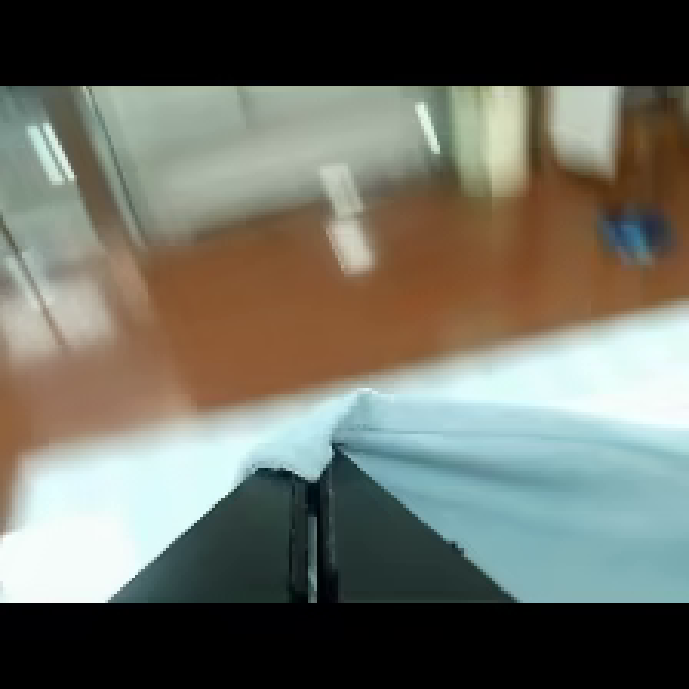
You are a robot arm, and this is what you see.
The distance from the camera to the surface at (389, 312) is 106.5 cm.
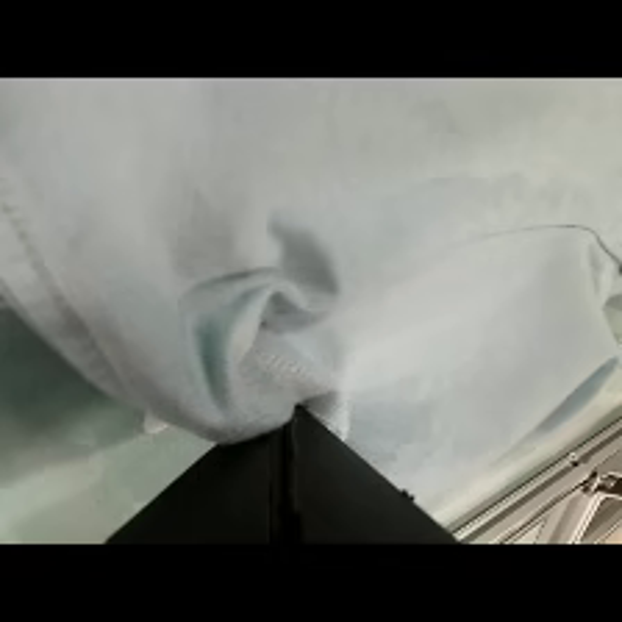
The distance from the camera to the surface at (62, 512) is 14.8 cm.
